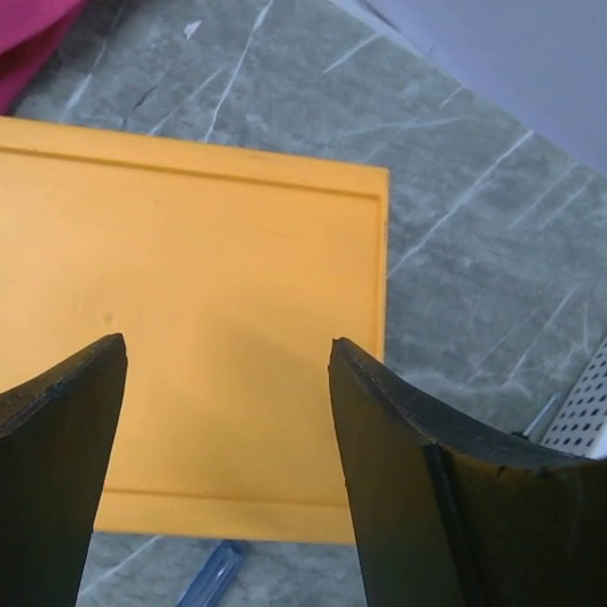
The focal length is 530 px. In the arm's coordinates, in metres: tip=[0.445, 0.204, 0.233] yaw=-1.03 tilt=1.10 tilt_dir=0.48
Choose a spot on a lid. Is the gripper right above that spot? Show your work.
Lid: at (114, 301)
Going straight down, the gripper lands at: (210, 365)
Offset right in the picture ≈ -0.040 m
Offset up in the picture ≈ 0.025 m
Picture right, in the arm's axes = (cos(yaw), sin(yaw)) = (cos(-1.03), sin(-1.03)) = (0.515, -0.857)
Picture up, in the arm's axes = (-sin(yaw), cos(yaw)) = (0.857, 0.515)
Move = offset right × picture right + offset up × picture up = -0.040 × (0.515, -0.857) + 0.025 × (0.857, 0.515) = (0.001, 0.047) m
New position = tip + move = (0.445, 0.204) + (0.001, 0.047) = (0.446, 0.251) m
Length of the move = √(0.001² + 0.047²) = 0.047 m
Lined up (within 0.02 m)? 0.047 ≥ 0.02, so no
